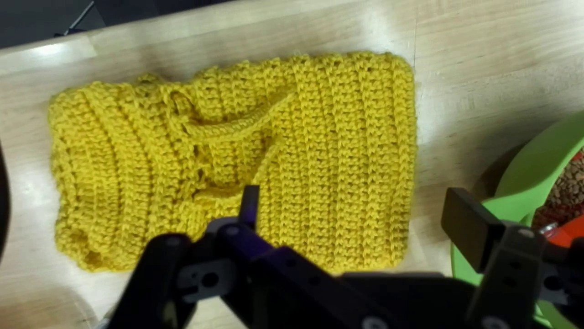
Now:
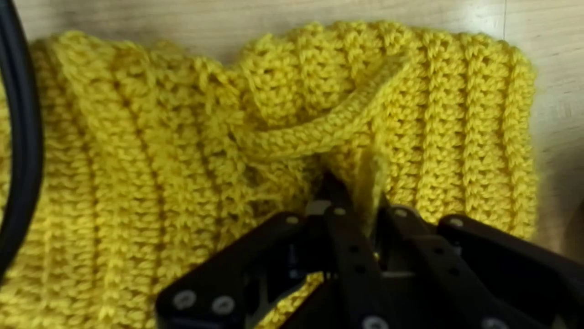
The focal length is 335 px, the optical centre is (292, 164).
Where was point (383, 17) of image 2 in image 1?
[318, 51]
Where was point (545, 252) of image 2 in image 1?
on the gripper
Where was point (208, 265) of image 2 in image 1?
on the gripper
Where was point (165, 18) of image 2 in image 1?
[178, 69]
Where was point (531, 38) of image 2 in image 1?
[438, 52]
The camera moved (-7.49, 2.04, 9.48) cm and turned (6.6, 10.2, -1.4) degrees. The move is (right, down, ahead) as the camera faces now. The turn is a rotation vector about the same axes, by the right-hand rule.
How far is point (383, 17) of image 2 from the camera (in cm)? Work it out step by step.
Same point in image 1: (318, 51)
Lens distortion: small
With the camera's turn undone = (318, 51) rotated by (-6.6, -10.2, 1.4) degrees = (260, 92)
Shift in x = 260 - 383 = -123 px
Pixels from centre = 260 - 292 = -32 px
Depth = (focal length · move right - pixels from centre · move ahead) / shift = (335 · (-7.49) - (-32) · 9.48) / (-123) = (-2509.15 - (-303.36)) / (-123) = -2205.79 / (-123) = 17.9 cm
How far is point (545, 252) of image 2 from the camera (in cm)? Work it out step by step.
Same point in image 1: it moves with the camera, so can't triangulate
Depth by eye ≈ 10.4 cm
